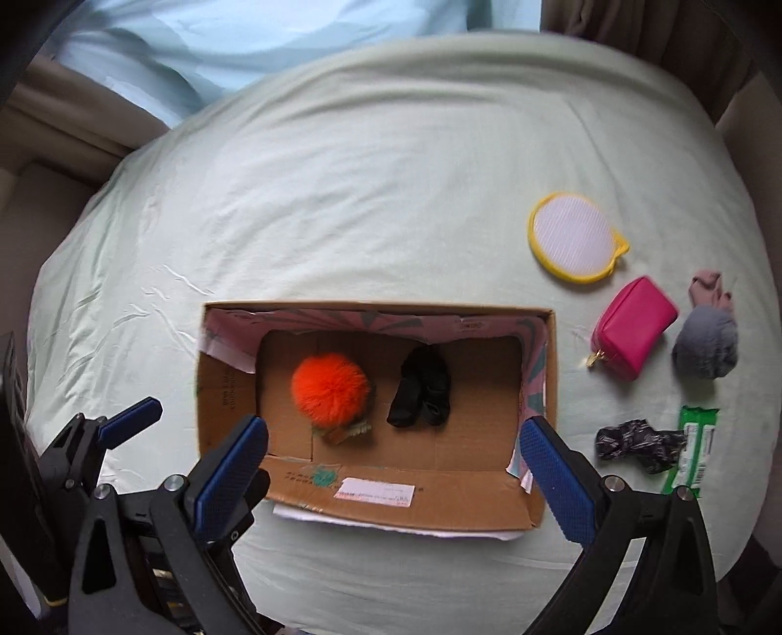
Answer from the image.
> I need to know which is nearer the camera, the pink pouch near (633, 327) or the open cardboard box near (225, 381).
It's the pink pouch.
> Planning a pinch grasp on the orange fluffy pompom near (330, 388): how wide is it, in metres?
Best guess: 0.067 m.
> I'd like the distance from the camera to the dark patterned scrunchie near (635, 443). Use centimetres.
Somewhere near 18.7 cm.
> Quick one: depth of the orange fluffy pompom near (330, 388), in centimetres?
That's 24.1 cm.
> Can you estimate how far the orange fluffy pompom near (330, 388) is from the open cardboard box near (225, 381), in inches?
Best guess: 4.3 in.
